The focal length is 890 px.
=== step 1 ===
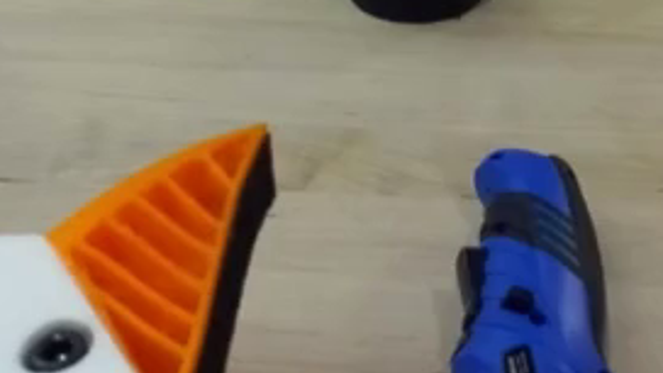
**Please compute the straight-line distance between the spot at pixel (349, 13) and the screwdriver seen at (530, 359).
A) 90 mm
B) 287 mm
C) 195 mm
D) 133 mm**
B

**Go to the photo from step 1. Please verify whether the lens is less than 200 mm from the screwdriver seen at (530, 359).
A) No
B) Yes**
A

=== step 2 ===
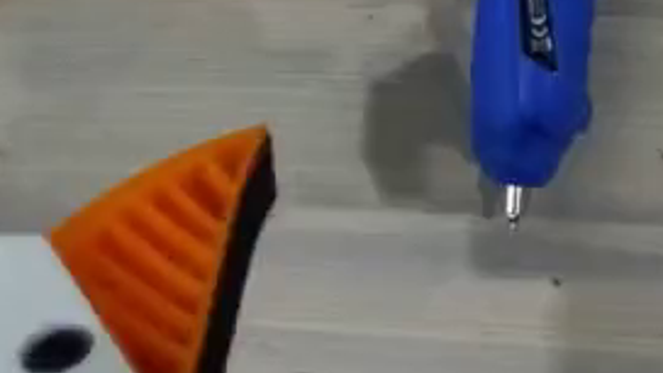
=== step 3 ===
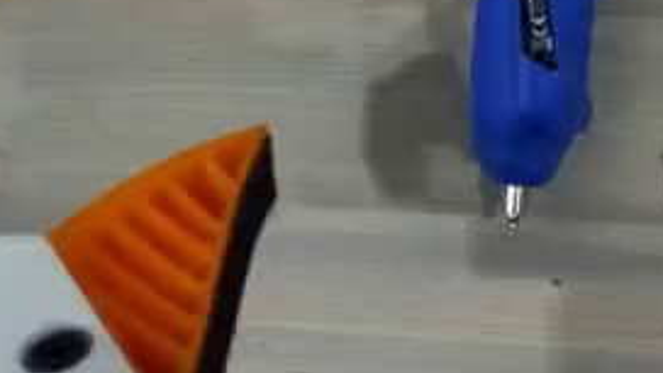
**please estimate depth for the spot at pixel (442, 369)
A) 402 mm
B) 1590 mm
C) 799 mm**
A

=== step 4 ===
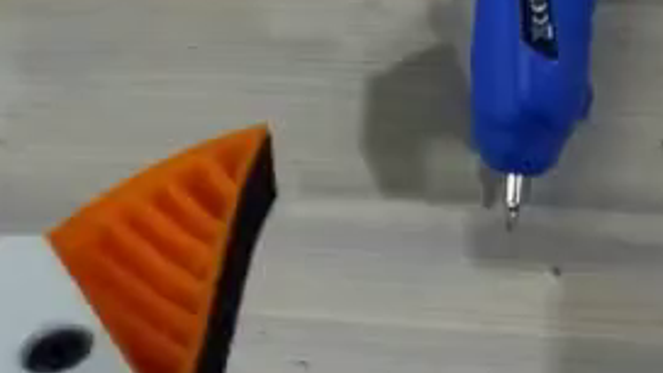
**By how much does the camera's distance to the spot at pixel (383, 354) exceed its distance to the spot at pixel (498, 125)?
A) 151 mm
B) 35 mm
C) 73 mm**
C

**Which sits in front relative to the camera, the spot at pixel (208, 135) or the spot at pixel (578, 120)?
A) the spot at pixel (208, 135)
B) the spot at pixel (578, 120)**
B

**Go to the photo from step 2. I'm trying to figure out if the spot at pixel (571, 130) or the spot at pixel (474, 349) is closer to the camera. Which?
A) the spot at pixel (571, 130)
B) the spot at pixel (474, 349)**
A

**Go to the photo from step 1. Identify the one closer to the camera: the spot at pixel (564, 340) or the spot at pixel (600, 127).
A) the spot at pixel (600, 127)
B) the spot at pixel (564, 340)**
B

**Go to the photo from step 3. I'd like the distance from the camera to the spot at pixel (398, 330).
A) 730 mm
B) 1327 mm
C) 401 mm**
C

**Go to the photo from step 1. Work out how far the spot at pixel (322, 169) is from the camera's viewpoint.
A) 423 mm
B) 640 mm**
A

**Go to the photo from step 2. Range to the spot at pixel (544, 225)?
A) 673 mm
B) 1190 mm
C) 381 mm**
C

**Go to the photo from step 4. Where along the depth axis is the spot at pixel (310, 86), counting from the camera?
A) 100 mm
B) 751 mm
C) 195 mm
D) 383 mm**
D

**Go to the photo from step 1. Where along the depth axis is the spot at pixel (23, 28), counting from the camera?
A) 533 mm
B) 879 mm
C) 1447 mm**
A

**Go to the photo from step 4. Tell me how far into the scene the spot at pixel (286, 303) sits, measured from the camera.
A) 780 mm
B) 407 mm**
B

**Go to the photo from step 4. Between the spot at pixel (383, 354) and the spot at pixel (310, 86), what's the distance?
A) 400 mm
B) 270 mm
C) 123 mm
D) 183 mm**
C

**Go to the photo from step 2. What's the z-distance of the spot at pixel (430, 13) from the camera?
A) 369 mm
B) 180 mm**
A

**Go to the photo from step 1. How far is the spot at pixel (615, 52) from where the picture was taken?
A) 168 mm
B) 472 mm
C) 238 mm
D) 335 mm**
B

